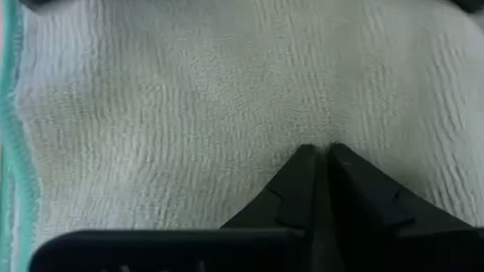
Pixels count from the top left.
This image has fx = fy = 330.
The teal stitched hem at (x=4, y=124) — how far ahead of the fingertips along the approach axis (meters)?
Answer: Close to 0.007 meters.
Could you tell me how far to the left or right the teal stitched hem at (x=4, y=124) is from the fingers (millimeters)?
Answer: About 107 millimeters left, I think.
